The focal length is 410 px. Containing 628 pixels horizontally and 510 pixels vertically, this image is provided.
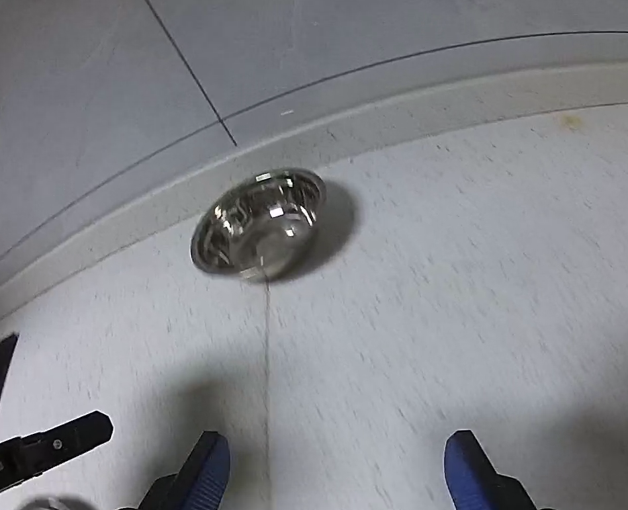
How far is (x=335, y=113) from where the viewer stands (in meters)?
0.401

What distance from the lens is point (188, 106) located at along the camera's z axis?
0.384m

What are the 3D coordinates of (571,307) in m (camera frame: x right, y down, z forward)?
(0.171, 0.028, 0.230)

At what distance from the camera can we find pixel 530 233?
282 millimetres

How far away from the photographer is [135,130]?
0.396 m

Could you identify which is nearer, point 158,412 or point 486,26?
point 158,412

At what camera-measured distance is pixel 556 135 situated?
344 mm

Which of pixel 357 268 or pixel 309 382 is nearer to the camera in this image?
pixel 309 382

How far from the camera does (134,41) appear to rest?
32.5 cm

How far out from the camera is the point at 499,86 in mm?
362

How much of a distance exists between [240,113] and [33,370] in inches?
15.82

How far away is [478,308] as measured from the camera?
0.843 feet

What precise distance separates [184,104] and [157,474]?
13.48 inches

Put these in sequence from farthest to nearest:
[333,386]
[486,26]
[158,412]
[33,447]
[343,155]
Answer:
[343,155] > [486,26] > [158,412] > [333,386] > [33,447]

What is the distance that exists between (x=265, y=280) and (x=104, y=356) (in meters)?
0.193

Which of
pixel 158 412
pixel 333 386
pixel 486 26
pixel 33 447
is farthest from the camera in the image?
pixel 486 26

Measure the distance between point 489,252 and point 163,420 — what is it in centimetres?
28.6

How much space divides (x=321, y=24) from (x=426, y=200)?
19.1 centimetres

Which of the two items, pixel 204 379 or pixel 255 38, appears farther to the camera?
pixel 255 38

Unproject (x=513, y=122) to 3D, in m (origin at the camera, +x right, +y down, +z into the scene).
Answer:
(0.205, -0.149, 0.378)

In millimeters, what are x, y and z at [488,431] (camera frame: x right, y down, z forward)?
(100, 98, 201)

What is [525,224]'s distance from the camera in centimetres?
28.8

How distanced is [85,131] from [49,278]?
25.5 cm
